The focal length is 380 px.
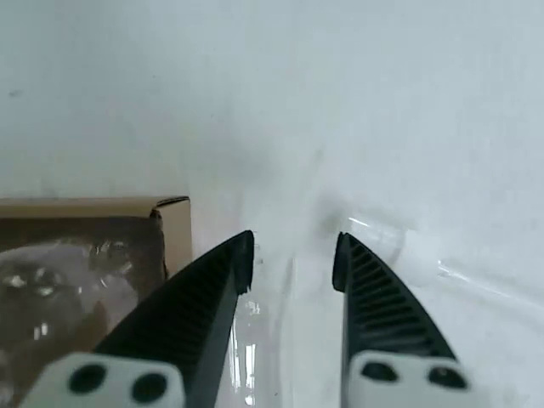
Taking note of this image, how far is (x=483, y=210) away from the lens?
177mm

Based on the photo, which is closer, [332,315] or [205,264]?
[205,264]

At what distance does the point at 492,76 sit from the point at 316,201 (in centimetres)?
9.8

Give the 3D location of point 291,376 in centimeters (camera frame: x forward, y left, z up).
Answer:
(17.8, -0.4, -7.9)

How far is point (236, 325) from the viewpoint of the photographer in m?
0.175

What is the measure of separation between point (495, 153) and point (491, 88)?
0.096 ft

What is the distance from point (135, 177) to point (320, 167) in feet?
0.277

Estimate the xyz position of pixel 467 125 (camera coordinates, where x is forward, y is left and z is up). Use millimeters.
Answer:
(175, -85, 36)

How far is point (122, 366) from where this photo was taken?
0.076 metres

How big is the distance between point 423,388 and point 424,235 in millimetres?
112

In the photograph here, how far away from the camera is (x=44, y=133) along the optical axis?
0.562 feet

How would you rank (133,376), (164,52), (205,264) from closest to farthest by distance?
(133,376) < (205,264) < (164,52)

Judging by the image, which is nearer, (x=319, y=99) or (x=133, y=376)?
(x=133, y=376)

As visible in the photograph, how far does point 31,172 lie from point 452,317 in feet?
0.664

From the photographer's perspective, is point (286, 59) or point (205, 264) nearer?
point (205, 264)

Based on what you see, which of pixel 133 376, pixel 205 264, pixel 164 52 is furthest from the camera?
pixel 164 52

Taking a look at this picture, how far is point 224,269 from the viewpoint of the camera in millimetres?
118

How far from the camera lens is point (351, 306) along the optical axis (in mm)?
101

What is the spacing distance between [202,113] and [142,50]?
3.8 cm

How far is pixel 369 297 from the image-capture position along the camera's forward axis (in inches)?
4.06

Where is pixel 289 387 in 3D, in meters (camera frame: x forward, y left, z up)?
(0.178, -0.004, -0.085)

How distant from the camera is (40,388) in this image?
0.070 metres

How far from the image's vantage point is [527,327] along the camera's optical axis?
0.177m
